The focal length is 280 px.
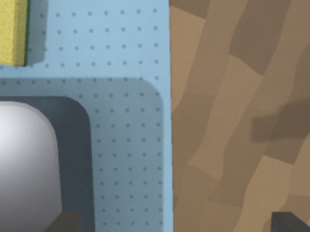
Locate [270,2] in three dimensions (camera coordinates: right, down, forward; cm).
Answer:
(10.2, -10.1, 25.8)

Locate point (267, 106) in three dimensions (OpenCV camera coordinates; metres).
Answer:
(0.107, -0.009, 0.268)

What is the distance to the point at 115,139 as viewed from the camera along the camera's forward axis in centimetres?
27.4

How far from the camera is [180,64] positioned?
266 mm

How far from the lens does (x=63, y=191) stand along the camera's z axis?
19.4cm

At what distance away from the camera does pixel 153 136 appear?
0.272 meters

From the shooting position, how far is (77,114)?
0.242 m

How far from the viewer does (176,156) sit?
0.904 feet

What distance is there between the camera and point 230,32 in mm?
261

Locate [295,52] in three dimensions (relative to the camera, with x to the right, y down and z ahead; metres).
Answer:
(0.129, -0.058, 0.262)

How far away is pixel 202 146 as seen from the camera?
0.274 m

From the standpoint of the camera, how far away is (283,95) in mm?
266
